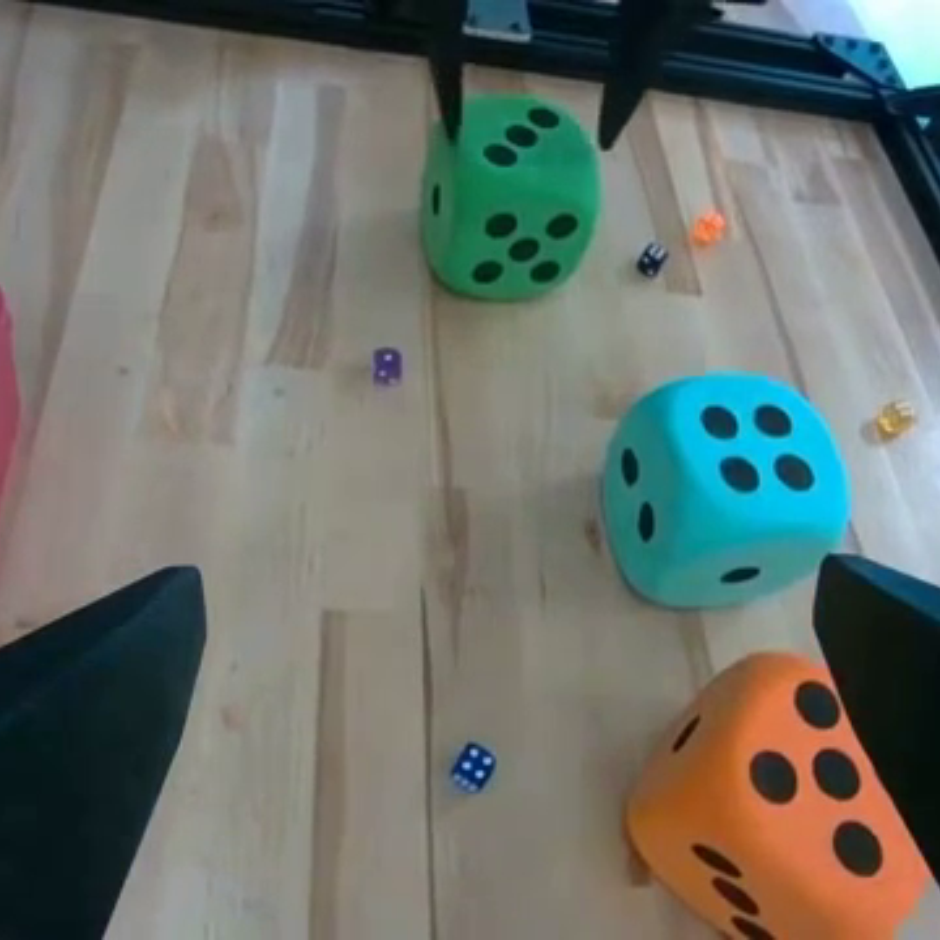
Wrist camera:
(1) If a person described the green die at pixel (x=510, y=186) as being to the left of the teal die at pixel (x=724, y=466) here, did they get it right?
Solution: Yes
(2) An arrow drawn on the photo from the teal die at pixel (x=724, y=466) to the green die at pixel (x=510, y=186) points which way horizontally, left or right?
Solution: Left
